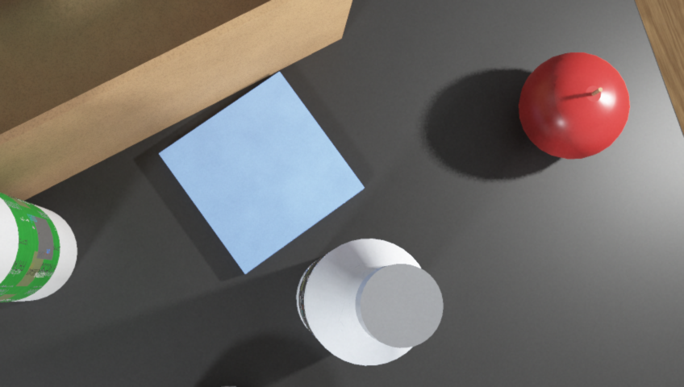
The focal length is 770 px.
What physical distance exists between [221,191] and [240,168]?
19mm

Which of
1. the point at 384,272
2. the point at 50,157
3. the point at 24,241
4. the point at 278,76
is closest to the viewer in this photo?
the point at 384,272

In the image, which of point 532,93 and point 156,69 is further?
point 532,93

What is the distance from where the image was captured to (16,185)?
1.486ft

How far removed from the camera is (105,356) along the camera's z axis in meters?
0.484

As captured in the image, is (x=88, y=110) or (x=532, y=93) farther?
(x=532, y=93)

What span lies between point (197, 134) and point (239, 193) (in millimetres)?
47

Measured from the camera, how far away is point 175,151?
0.494 meters

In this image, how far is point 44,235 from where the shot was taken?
0.422 meters

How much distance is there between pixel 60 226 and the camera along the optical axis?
466mm

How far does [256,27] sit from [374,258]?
15.1 centimetres

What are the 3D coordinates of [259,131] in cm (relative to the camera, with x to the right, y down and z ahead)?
(-5.4, -4.0, 50.1)

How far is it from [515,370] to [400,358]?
0.254ft

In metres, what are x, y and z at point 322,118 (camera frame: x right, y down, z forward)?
(-0.013, -0.051, 0.516)

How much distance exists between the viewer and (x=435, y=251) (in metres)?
0.511

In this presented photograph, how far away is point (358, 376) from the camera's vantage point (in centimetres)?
49.7

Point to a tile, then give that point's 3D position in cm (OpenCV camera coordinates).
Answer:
[261,172], at (-5.2, -1.4, 49.8)

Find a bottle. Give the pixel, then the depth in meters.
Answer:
(373, 302), 0.273 meters

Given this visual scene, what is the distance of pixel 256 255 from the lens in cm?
49.1
